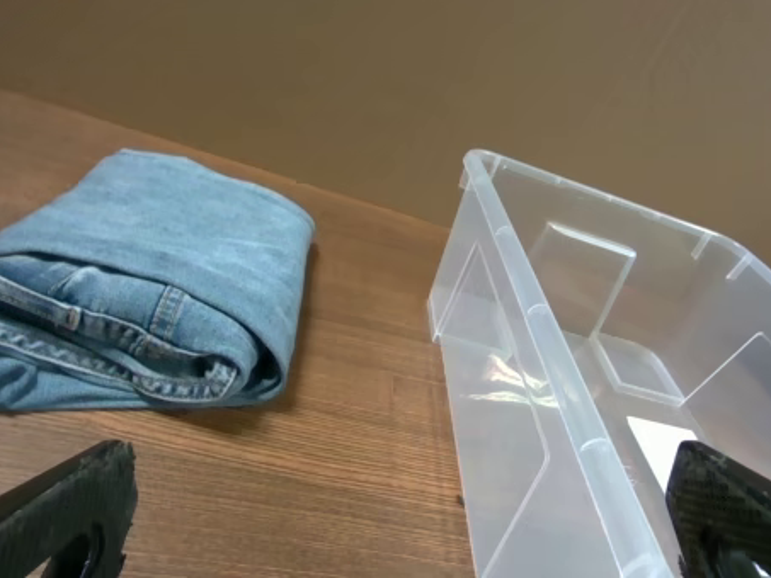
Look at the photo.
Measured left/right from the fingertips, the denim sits 14 cm left.
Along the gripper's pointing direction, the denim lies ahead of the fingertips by 17 cm.
